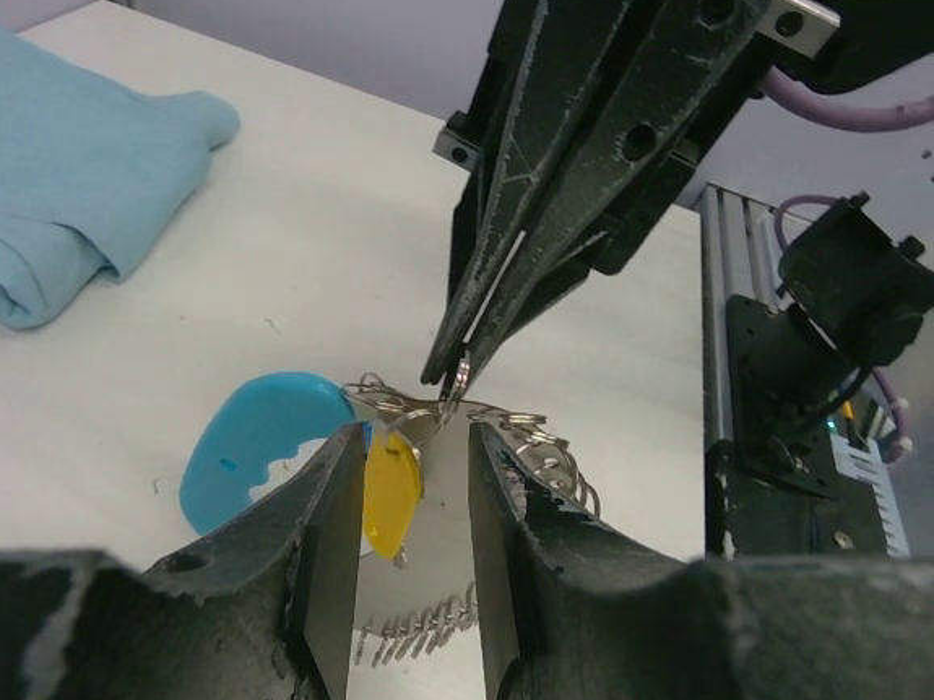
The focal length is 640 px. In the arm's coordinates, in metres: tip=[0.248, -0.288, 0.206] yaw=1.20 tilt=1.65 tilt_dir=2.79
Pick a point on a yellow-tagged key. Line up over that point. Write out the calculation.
Yellow-tagged key: pixel (390, 475)
Going straight down, the gripper lands at: (399, 487)
Offset right in the picture ≈ -0.002 m
Offset up in the picture ≈ 0.003 m
Picture right, in the arm's axes = (cos(yaw), sin(yaw)) = (cos(1.20), sin(1.20)) = (0.362, 0.932)
Picture up, in the arm's axes = (-sin(yaw), cos(yaw)) = (-0.932, 0.362)
Move = offset right × picture right + offset up × picture up = -0.002 × (0.362, 0.932) + 0.003 × (-0.932, 0.362) = (-0.004, -0.001) m
New position = tip + move = (0.248, -0.288) + (-0.004, -0.001) = (0.244, -0.289) m
Distance to move = √((-0.004)² + (-0.001)²) = 0.004 m
Already lined up (within 0.02 m)? 0.004 < 0.02, so yes
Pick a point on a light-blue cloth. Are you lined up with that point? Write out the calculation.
Light-blue cloth: pixel (44, 174)
Going straight down, the gripper lands at: (399, 487)
Offset right in the picture ≈ -0.231 m
Offset up in the picture ≈ 0.290 m
Picture right, in the arm's axes = (cos(yaw), sin(yaw)) = (cos(1.20), sin(1.20)) = (0.362, 0.932)
Picture up, in the arm's axes = (-sin(yaw), cos(yaw)) = (-0.932, 0.362)
Move = offset right × picture right + offset up × picture up = -0.231 × (0.362, 0.932) + 0.290 × (-0.932, 0.362) = (-0.354, -0.110) m
New position = tip + move = (0.248, -0.288) + (-0.354, -0.110) = (-0.106, -0.398) m
Distance to move = √((-0.354)² + (-0.110)²) = 0.371 m
Lined up (within 0.02 m)? 0.371 ≥ 0.02, so no
